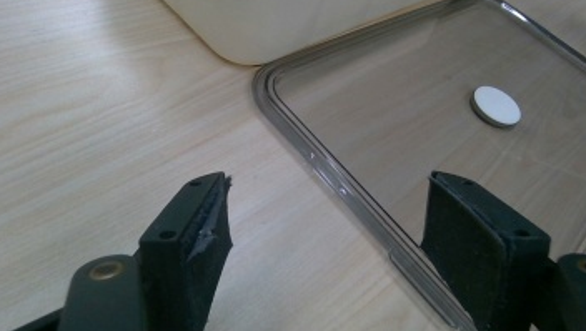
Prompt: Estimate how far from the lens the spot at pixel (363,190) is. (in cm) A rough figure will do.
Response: About 19 cm

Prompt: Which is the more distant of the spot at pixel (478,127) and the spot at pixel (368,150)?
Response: The spot at pixel (478,127)

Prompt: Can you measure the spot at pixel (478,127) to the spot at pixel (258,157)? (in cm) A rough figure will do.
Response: About 16 cm

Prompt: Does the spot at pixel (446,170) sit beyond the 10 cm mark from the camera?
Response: Yes

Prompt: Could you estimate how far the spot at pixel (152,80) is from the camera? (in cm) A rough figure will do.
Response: About 20 cm

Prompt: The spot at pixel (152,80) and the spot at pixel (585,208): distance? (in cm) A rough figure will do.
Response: About 27 cm

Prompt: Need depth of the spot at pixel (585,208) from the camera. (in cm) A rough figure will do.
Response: About 22 cm

